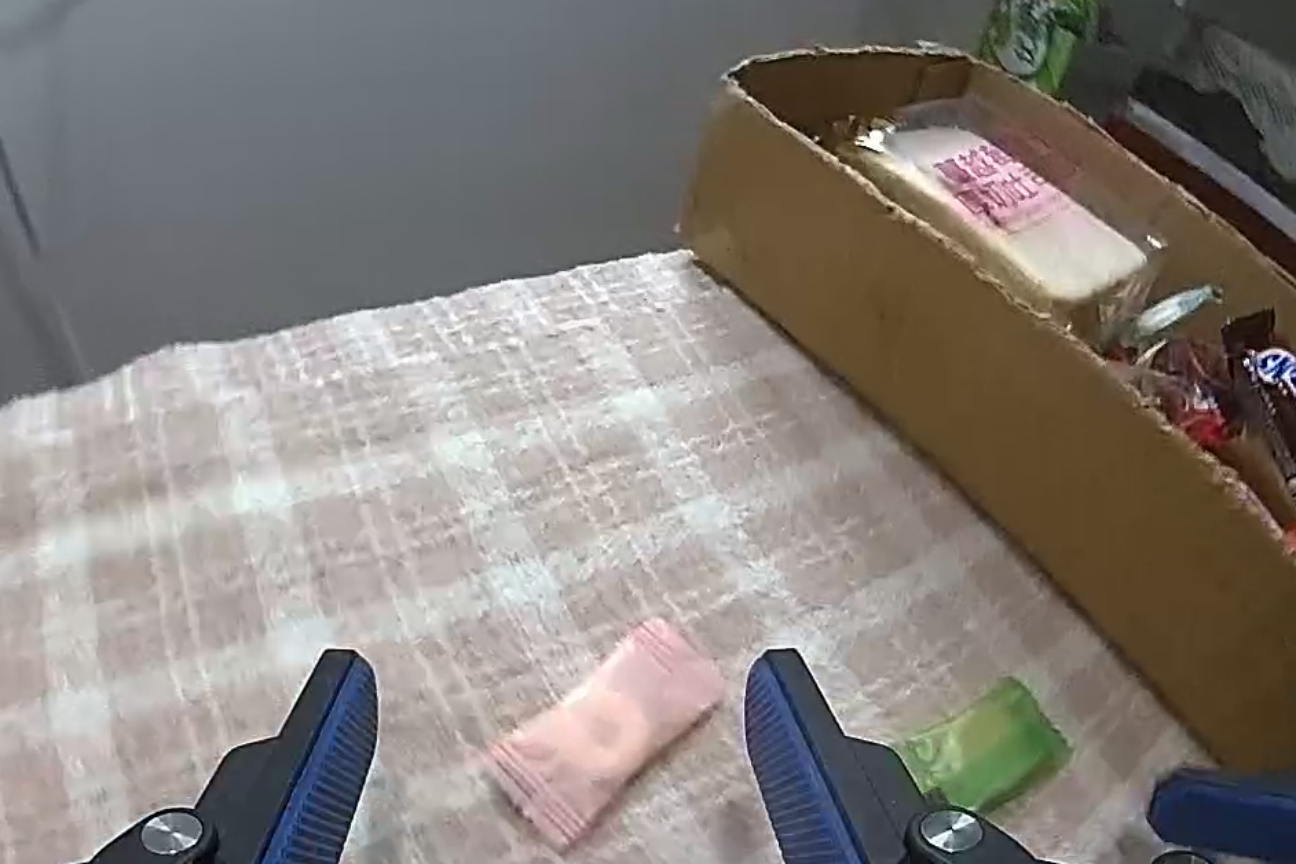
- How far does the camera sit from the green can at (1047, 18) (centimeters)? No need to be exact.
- 70 cm
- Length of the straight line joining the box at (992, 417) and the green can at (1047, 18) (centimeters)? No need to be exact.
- 80 cm
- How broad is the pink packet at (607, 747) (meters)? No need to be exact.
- 0.02 m
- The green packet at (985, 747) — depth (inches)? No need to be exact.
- 6 in
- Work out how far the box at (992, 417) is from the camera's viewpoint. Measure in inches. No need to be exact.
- 7 in
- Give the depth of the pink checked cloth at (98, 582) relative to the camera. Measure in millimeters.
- 156 mm
